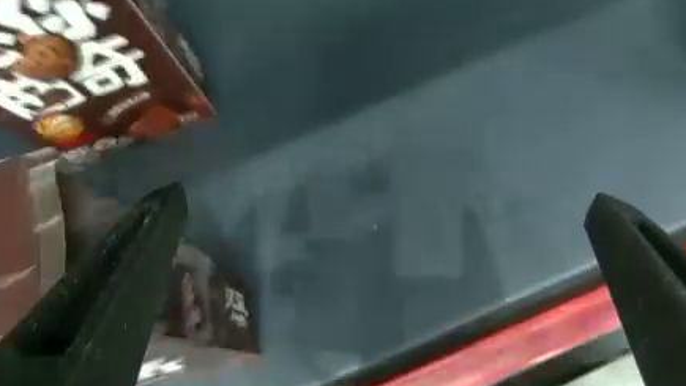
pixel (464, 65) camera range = 0.274 m
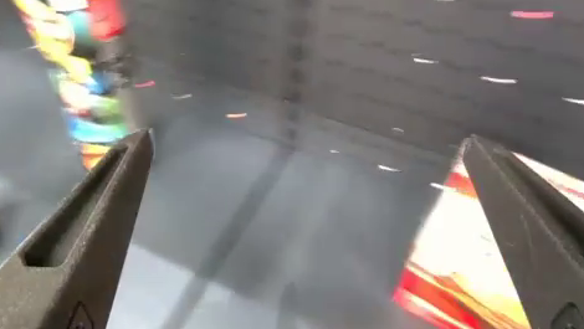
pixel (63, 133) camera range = 0.448 m
